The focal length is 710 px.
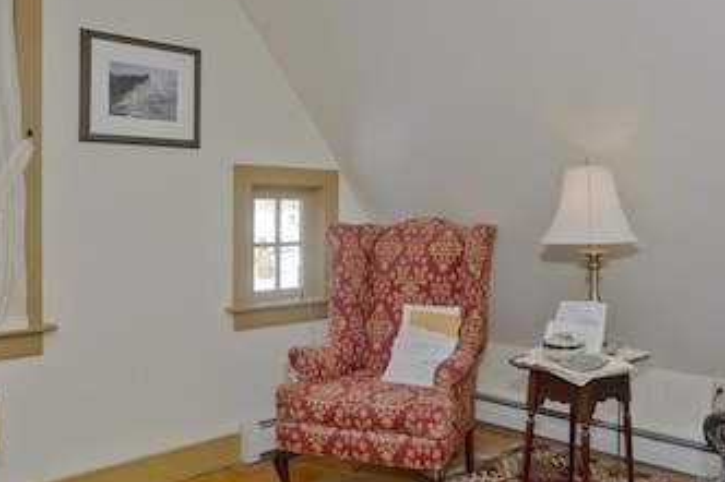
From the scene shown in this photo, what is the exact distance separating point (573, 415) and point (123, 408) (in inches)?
78.4

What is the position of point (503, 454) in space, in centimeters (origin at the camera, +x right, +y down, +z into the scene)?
(74, 111, 360)

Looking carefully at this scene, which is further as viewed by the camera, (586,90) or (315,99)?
(315,99)

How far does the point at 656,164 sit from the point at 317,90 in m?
1.80

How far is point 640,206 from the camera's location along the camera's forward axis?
9.48 feet

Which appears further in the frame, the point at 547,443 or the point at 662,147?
the point at 547,443

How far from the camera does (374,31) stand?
126 inches

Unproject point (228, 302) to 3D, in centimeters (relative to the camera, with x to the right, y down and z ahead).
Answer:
(-65, 31, 366)

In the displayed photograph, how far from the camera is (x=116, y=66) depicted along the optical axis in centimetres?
324

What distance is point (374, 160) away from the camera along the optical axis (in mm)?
3875

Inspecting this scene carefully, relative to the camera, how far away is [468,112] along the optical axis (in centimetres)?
319

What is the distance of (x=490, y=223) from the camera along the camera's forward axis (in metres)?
3.56

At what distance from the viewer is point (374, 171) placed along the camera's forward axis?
3.95m

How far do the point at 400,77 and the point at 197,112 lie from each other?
3.20 ft

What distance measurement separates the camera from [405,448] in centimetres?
279

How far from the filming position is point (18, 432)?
302 centimetres

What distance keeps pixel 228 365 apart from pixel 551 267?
1.69 m

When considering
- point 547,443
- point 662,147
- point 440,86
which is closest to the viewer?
point 662,147

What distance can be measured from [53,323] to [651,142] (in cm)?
252

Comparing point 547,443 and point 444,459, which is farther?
point 547,443

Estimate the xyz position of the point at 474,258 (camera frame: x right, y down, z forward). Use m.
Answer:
(0.53, 0.08, 3.27)

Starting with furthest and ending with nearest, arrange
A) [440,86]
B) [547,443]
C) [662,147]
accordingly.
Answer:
[547,443] > [440,86] > [662,147]

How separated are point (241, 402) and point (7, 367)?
1.10m
